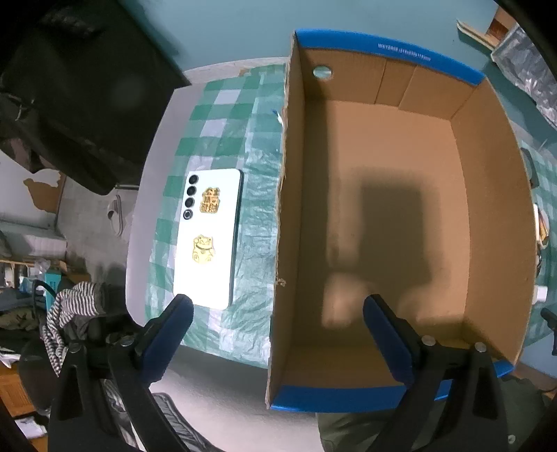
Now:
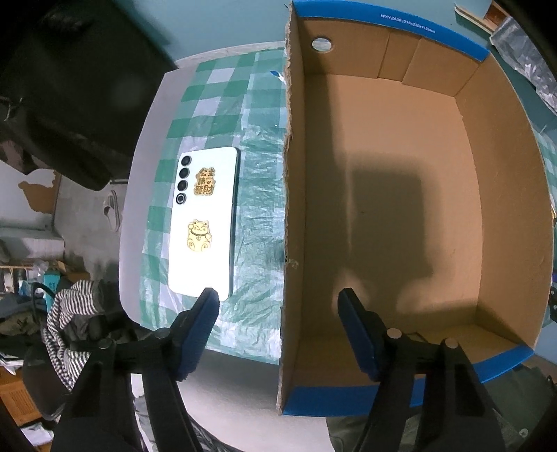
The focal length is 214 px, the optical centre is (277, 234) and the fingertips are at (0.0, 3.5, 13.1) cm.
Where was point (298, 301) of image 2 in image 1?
[288, 313]
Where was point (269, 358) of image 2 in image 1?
[263, 363]
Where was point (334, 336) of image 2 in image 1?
[324, 345]
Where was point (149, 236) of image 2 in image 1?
[156, 246]
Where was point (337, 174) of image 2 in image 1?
[332, 199]
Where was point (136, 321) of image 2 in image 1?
[141, 325]
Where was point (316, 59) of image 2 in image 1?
[317, 86]
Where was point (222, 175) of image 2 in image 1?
[227, 196]
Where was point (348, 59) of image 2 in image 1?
[347, 87]
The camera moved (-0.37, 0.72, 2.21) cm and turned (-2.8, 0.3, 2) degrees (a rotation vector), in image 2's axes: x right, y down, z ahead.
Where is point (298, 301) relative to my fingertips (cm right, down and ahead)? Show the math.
Same point in image 1: (288, 313)
Lens distortion: small
Corrected for the turn = (288, 313) rotated by (2.8, -0.3, -2) degrees = (289, 301)
Disparity in x = 289 − 298 = -9 px, too small to triangulate
Depth ≈ 15.1 cm
Right of the camera ≈ 1.6 cm
Down from the camera ≈ 4.9 cm
From the fingertips = (right, down, depth) − fingertips = (1.6, 4.9, 15.1) − (0.0, 3.5, 13.1) = (1.6, 1.4, 2.0) cm
Would closing now pinch that exact spot? no
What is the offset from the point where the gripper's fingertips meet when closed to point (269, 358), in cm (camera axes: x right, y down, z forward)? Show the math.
Same point in image 1: (263, 363)
Lens distortion: too large to triangulate
Depth ≈ 19.5 cm
Right of the camera ≈ -0.8 cm
Down from the camera ≈ 13.0 cm
From the fingertips = (right, down, depth) − fingertips = (-0.8, 13.0, 19.5) − (0.0, 3.5, 13.1) = (-0.8, 9.5, 6.4) cm
Would closing now pinch that exact spot? no
